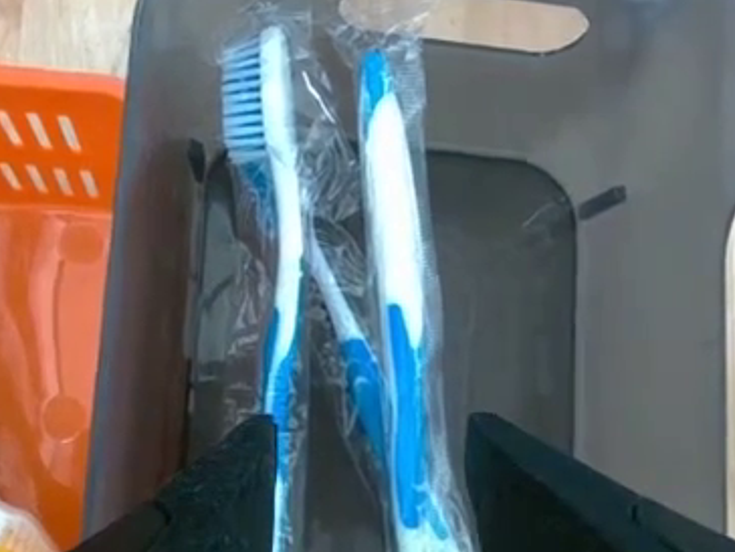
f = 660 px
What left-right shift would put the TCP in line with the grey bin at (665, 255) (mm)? 86 millimetres right
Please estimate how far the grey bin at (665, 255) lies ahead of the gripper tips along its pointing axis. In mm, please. 74 millimetres
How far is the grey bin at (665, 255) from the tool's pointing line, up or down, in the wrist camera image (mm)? 12 millimetres up
